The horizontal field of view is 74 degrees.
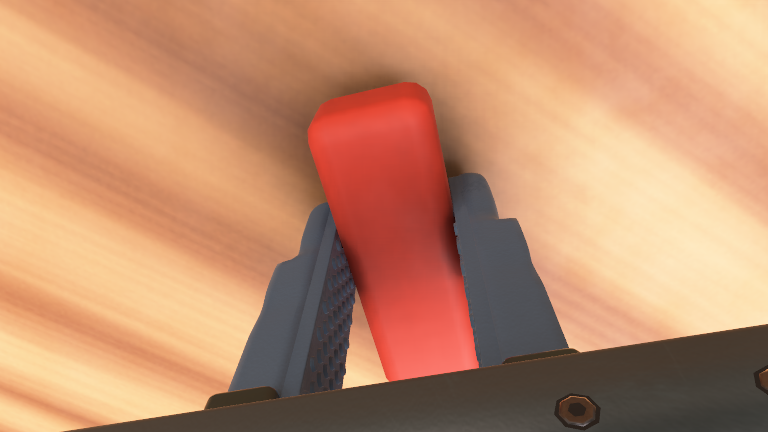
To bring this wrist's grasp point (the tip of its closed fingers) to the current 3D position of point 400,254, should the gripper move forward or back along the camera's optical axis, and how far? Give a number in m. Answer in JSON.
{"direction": "back", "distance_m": 0.022}

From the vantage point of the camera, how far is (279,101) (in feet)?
0.481

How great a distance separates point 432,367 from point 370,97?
0.080 m

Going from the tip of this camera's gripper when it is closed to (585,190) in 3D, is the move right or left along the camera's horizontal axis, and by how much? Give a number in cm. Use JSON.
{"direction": "right", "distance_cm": 5.7}

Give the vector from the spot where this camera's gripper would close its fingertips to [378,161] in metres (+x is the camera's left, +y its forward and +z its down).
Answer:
(0.007, -0.034, -0.013)

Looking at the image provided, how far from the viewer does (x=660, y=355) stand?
0.059 m

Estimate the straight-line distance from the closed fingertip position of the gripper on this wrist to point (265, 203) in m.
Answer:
0.045

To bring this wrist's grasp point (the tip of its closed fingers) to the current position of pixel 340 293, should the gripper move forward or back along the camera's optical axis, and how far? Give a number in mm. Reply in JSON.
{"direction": "back", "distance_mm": 29}

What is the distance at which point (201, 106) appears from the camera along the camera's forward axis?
0.486 feet

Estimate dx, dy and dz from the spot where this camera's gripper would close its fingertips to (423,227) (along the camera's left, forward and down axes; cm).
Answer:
(-0.4, -2.6, 0.3)

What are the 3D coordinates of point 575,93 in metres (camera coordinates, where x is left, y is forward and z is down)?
(-0.054, 0.142, -0.034)

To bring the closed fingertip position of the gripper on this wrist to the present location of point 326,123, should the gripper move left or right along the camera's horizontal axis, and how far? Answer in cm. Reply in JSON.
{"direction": "left", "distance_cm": 1.9}

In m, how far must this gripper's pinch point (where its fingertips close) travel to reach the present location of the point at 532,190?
0.042

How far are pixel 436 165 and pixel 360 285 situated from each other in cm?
4.0

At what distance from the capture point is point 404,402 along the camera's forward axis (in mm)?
63

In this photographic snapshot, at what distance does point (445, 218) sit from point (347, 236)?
0.025 m

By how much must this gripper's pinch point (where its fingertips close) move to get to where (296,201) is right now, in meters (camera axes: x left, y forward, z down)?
(0.033, 0.010, -0.005)

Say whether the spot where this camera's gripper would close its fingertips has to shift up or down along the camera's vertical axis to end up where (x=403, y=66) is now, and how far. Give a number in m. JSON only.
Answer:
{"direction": "up", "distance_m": 0.042}

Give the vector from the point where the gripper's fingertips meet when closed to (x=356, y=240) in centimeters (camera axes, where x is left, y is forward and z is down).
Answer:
(1.3, -2.3, 0.6)

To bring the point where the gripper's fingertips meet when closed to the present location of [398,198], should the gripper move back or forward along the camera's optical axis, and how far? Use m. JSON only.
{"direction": "back", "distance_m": 0.030}
